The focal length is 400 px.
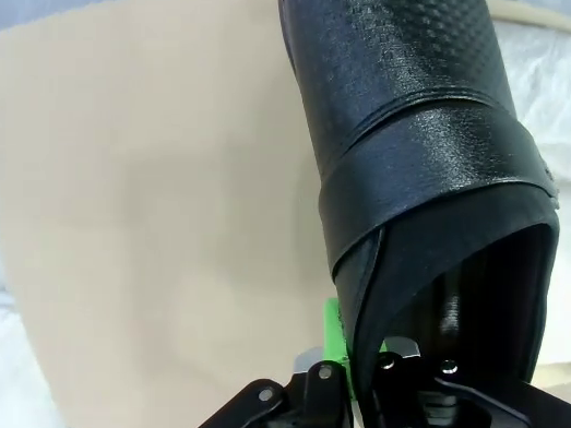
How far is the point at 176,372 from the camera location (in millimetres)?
455

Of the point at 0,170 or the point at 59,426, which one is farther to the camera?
the point at 59,426

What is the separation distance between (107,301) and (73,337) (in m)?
0.090

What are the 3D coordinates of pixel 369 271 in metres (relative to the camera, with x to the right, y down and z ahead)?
(0.020, 0.013, 0.091)

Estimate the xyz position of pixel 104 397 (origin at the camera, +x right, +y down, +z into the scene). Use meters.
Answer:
(-0.257, 0.260, 0.479)

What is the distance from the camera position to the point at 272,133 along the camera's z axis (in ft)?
1.173

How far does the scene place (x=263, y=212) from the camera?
382 millimetres

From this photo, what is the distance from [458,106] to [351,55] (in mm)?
32

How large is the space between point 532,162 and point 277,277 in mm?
335

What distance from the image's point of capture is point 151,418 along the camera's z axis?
48.8 cm

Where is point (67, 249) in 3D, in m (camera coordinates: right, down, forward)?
(-0.247, 0.039, 0.402)

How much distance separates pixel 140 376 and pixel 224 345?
0.133 meters

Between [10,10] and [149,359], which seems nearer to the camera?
[149,359]

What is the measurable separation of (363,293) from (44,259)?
439 mm

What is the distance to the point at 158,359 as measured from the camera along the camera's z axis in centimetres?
44.9

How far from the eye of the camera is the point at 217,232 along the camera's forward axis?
390 mm

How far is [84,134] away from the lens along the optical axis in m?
0.359

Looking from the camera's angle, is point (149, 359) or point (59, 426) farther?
point (59, 426)

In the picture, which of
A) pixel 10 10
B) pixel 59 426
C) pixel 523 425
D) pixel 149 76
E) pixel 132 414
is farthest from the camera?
pixel 59 426

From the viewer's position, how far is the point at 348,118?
0.333 ft

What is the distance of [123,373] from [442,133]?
0.503m

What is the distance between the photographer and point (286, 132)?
0.357 metres

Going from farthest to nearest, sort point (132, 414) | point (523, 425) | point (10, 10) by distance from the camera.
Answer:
point (10, 10), point (132, 414), point (523, 425)
